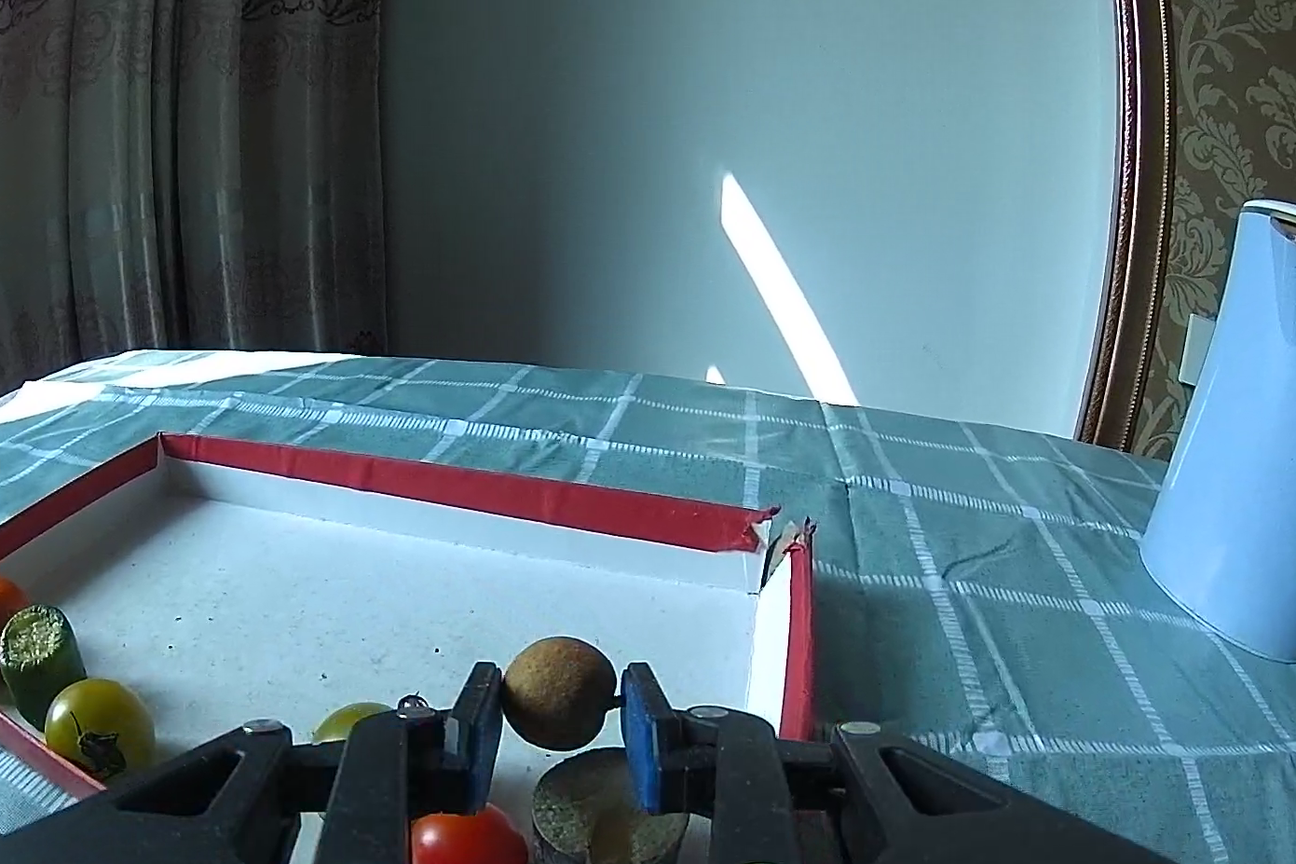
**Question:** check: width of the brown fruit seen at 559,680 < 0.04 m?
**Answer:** Yep.

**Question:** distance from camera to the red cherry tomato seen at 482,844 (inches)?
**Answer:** Around 5.7 in.

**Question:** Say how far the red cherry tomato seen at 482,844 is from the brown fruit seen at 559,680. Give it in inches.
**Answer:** 1.9 in

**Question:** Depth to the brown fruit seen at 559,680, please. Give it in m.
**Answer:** I'd say 0.132 m.

